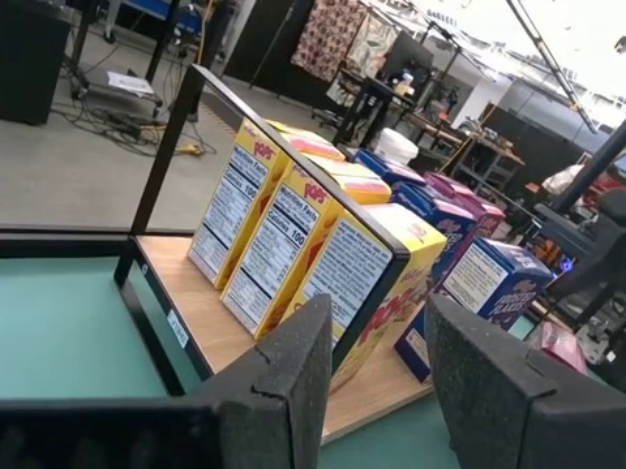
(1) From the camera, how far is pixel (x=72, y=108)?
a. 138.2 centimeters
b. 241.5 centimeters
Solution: b
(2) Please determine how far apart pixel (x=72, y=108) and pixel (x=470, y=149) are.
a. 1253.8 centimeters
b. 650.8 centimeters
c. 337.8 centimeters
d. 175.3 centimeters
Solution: c
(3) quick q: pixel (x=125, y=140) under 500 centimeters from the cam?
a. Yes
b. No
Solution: a
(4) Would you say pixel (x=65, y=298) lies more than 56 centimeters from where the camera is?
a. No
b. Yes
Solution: a
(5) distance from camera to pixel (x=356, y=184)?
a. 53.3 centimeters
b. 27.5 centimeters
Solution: b
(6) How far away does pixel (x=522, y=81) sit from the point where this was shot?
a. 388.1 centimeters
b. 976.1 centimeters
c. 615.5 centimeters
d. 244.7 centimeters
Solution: a
